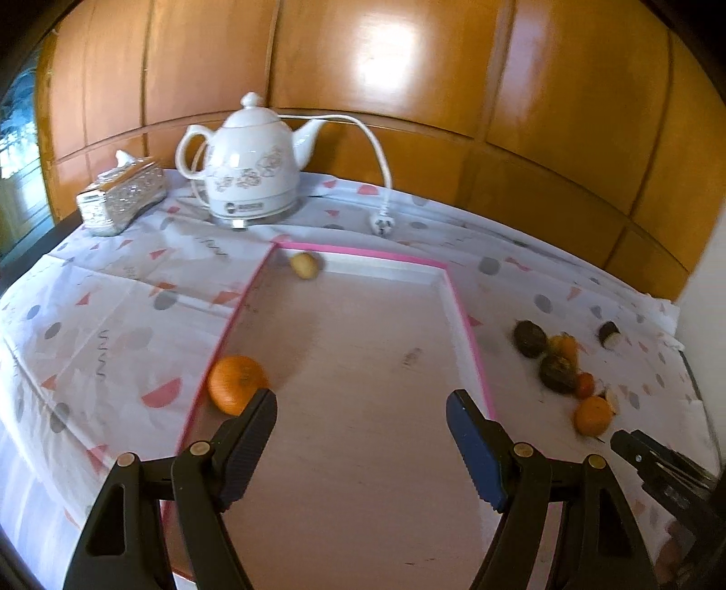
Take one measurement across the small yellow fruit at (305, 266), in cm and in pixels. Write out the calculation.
Real size ~ 3.0 cm
Opposite edges: (297, 253), (313, 278)
Size in pixels = sqrt((313 - 297)**2 + (278 - 253)**2) = 30 px
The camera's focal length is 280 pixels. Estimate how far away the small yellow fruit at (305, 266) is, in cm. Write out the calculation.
Distance = focal length * real size / size in pixels = 280 * 3.0 / 30 = 28.0 cm
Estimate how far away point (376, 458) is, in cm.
16.0
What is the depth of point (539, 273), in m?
0.338
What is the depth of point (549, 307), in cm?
32.7
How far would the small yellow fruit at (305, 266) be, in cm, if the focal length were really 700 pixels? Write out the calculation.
Distance = focal length * real size / size in pixels = 700 * 3.0 / 30 = 70.0 cm
